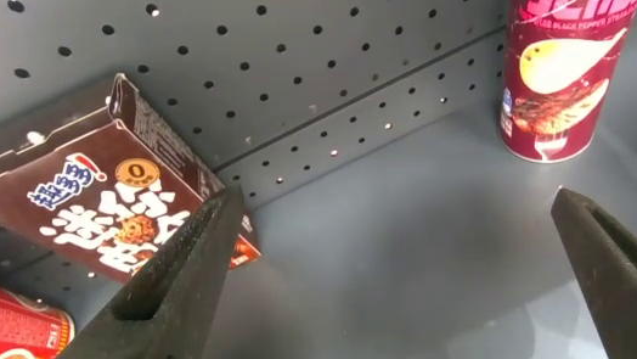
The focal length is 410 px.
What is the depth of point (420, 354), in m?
0.25
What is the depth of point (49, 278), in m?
0.31
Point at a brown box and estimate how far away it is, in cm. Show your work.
Location: (95, 189)
Edges: (27, 236), (155, 111)
Apparent size = √((155 − 27)² + (236 − 111)²) = 179 px
Real size ≈ 9.6 cm
Depth = focal length × real size / apparent size = 410 × 9.6 / 179 = 22.0 cm
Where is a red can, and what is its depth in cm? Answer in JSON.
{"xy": [568, 31], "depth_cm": 19.6}
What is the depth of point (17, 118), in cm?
21.4
